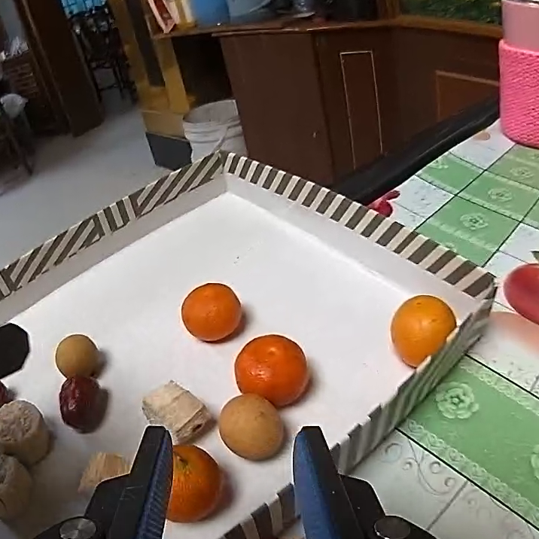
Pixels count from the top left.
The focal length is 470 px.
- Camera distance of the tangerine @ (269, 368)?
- 196 millimetres
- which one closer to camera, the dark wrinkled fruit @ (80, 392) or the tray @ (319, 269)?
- the dark wrinkled fruit
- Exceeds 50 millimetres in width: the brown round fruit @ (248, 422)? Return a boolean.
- false
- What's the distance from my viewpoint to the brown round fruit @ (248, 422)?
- 182 millimetres
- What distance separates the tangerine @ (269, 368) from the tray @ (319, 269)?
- 98 millimetres
